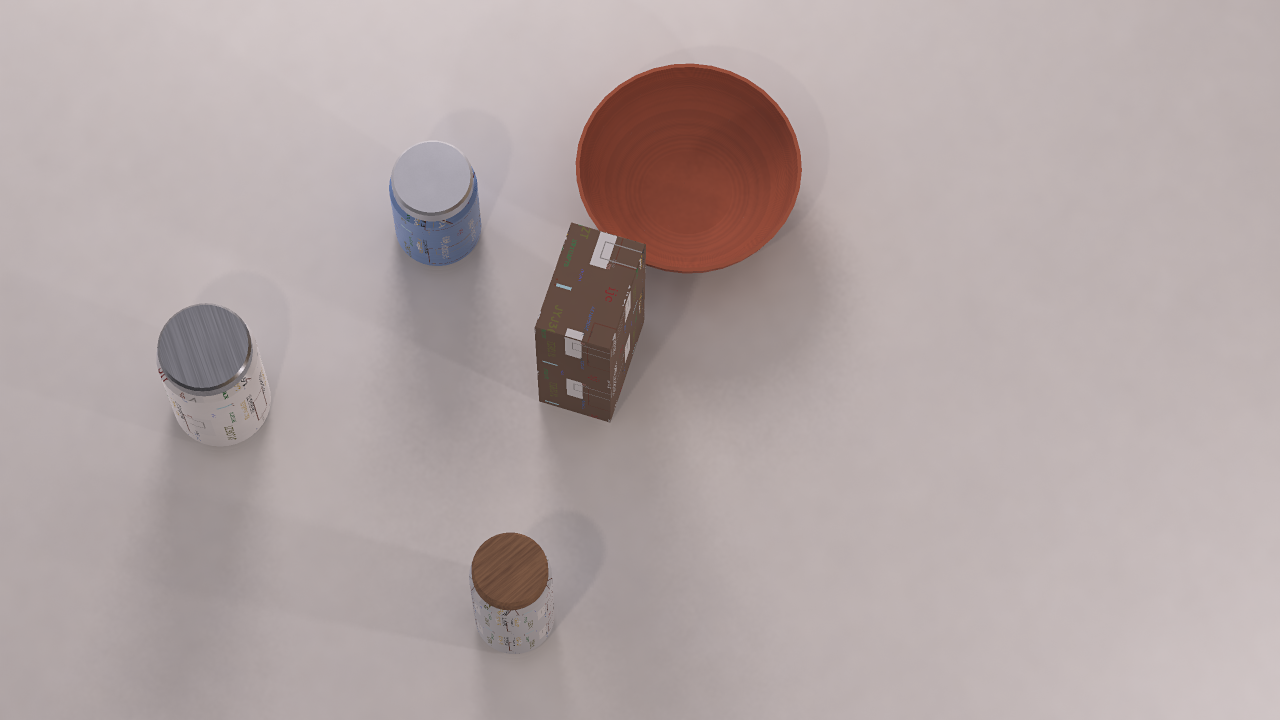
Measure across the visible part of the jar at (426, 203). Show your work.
Actual size ≈ 6.6 cm
Opposite edges: (392, 208), (478, 197)
Size in the image = √((478 − 392)² + (208 − 197)²) = 87 px
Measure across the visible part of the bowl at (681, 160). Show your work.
Actual size ≈ 17.3 cm
Opposite edges: (601, 101), (777, 231)
Size in the image = √((777 − 601)² + (231 − 101)²) = 219 px
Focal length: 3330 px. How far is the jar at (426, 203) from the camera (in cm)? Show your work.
Distance from the camera = focal length × actual size ÷ size in the image = 3330 × 6.6 ÷ 87 = 252.6 cm
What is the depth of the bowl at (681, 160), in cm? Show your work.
Distance from the camera = focal length × actual size ÷ size in the image = 3330 × 17.3 ÷ 219 = 263.1 cm
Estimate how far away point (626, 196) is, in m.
2.634
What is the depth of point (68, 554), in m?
2.536
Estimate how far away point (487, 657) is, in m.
2.511
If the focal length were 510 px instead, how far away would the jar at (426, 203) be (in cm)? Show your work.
Distance from the camera = focal length × actual size ÷ size in the image = 510 × 6.6 ÷ 87 = 38.7 cm
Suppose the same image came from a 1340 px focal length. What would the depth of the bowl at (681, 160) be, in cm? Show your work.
Distance from the camera = focal length × actual size ÷ size in the image = 1340 × 17.3 ÷ 219 = 105.9 cm
